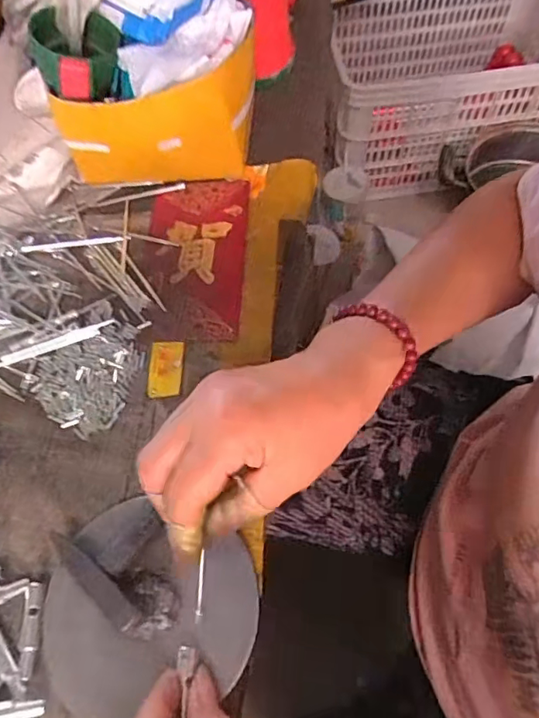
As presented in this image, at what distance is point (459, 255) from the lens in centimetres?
37.1

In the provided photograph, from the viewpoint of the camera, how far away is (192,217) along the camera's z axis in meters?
0.462

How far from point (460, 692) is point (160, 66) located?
51.2cm

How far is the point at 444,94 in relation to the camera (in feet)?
3.406

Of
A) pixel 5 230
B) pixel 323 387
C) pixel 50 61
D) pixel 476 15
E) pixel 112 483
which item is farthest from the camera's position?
pixel 476 15

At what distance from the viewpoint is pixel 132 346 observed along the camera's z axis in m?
0.408

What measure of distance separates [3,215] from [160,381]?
236mm

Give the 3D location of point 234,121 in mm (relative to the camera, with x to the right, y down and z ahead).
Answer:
(-29, -197, 437)

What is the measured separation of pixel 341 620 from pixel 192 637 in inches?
12.23

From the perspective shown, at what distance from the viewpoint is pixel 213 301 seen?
42.1 cm

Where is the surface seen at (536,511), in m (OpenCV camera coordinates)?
(0.154, 0.088, 0.304)

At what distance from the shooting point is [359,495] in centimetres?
48.3

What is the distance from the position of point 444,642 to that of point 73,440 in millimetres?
317

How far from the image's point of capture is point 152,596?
0.312 m

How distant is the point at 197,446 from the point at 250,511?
0.054m

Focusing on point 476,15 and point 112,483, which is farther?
point 476,15

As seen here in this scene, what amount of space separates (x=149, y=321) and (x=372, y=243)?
643mm

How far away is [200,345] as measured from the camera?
0.403 m

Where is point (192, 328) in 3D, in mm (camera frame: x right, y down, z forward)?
(-60, -24, 410)

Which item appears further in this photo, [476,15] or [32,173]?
[476,15]

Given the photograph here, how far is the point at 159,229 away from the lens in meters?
0.461

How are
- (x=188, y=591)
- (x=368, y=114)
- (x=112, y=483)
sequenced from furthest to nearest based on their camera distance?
(x=368, y=114), (x=112, y=483), (x=188, y=591)

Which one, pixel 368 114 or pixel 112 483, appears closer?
pixel 112 483
